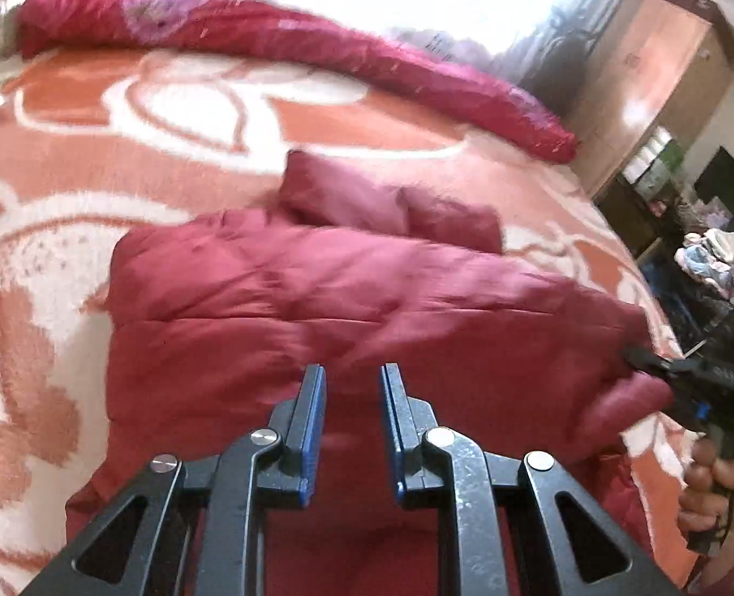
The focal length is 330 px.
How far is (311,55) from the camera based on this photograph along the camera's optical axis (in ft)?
1.978

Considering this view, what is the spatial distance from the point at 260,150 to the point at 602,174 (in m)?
2.086

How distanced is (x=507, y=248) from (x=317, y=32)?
0.646 metres

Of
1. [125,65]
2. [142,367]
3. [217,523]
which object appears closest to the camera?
[217,523]

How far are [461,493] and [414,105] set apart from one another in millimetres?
818

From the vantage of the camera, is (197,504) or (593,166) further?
(593,166)

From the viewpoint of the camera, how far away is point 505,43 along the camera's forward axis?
104.1 cm

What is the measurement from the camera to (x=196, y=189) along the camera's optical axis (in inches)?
11.42

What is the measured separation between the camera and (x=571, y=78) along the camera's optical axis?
1557 mm

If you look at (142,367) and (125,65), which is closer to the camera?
(142,367)

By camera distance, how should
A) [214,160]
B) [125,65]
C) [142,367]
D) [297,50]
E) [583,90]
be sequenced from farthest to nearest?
[583,90] → [297,50] → [125,65] → [214,160] → [142,367]

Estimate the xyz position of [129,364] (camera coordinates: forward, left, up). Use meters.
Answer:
(0.129, 0.116, -0.034)

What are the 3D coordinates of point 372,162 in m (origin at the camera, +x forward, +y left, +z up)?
(0.440, -0.008, 0.191)

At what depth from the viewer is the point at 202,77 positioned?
1.456 ft

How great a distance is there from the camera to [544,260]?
478 millimetres

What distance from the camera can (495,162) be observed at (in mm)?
668

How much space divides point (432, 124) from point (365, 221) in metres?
0.511

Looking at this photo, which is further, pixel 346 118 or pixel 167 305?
pixel 346 118

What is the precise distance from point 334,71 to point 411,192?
539mm

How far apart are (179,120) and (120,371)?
1.230 ft

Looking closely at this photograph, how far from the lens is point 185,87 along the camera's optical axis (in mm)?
403

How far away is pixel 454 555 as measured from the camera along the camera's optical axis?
0.146ft

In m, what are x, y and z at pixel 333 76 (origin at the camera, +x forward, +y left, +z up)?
(0.639, 0.072, 0.512)
